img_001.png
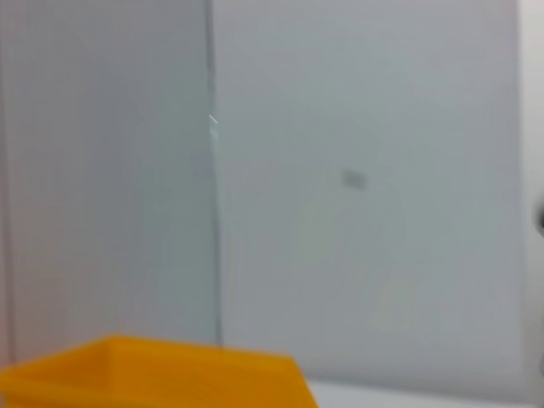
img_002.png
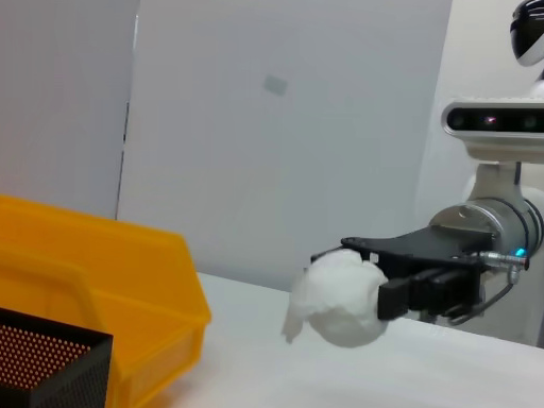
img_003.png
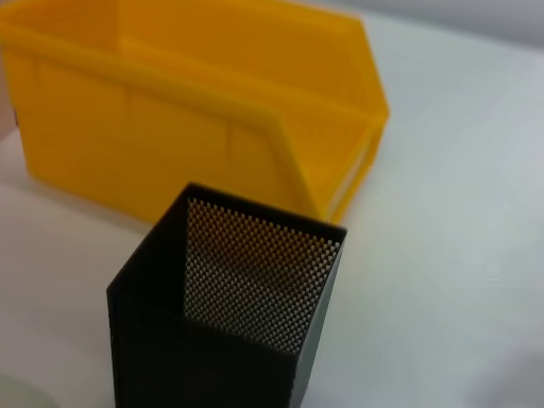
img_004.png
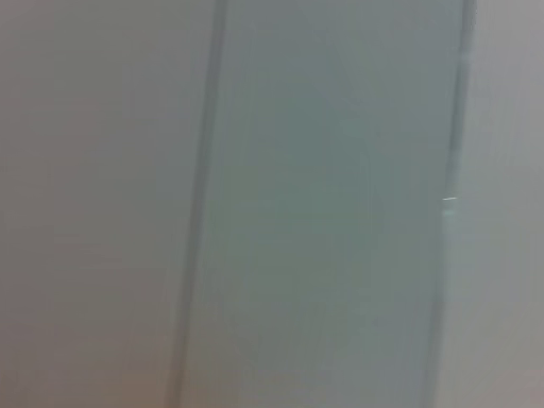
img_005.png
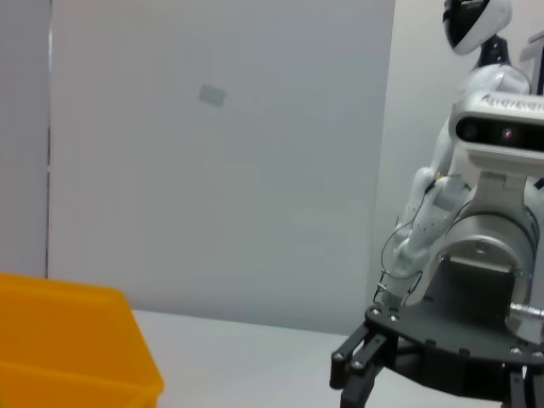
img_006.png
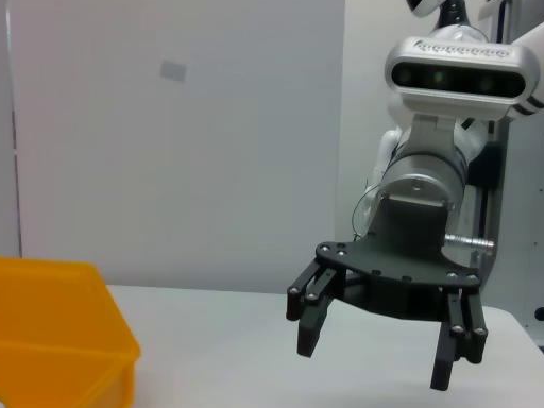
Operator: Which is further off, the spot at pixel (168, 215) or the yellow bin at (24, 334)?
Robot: the spot at pixel (168, 215)
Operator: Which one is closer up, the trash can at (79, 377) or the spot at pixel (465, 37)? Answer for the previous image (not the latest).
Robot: the trash can at (79, 377)
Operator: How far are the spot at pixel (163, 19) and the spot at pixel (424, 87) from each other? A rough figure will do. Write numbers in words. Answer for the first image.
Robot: three hundred thirty-nine millimetres
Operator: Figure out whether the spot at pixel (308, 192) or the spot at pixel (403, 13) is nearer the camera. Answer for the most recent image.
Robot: the spot at pixel (308, 192)
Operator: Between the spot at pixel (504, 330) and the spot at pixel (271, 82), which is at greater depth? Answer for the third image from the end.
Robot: the spot at pixel (504, 330)
